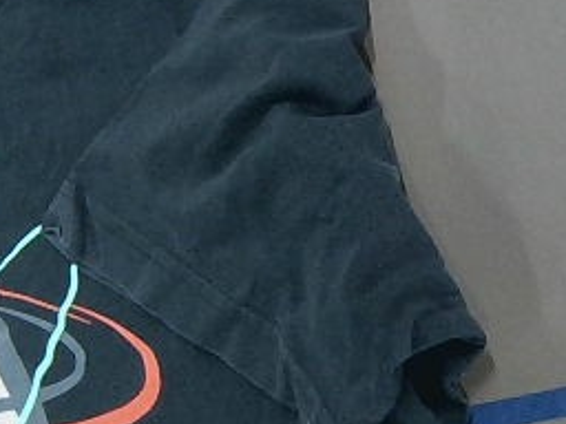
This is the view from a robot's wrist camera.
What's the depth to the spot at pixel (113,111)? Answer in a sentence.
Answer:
The range from the camera to the spot at pixel (113,111) is 17.9 inches.
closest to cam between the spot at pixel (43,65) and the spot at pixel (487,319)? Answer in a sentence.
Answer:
Of the spot at pixel (43,65) and the spot at pixel (487,319), the lower depth value goes to the spot at pixel (487,319).
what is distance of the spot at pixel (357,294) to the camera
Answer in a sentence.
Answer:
The image puts the spot at pixel (357,294) at a depth of 13.4 inches.
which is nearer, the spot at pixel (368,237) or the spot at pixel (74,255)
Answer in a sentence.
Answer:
Looking at the spot at pixel (368,237) and the spot at pixel (74,255), what sits nearer the lens is the spot at pixel (368,237).
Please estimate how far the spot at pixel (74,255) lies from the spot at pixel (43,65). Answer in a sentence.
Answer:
The spot at pixel (74,255) and the spot at pixel (43,65) are 3.7 inches apart.
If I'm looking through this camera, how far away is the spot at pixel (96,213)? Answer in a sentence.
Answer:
Measured from the camera, the spot at pixel (96,213) is 17.3 inches away.
